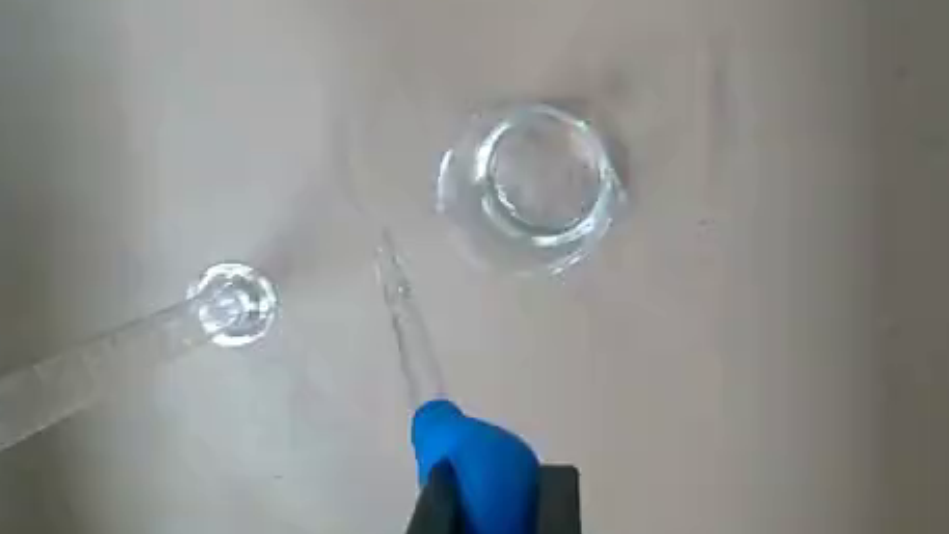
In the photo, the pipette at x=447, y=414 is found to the left of the gripper.
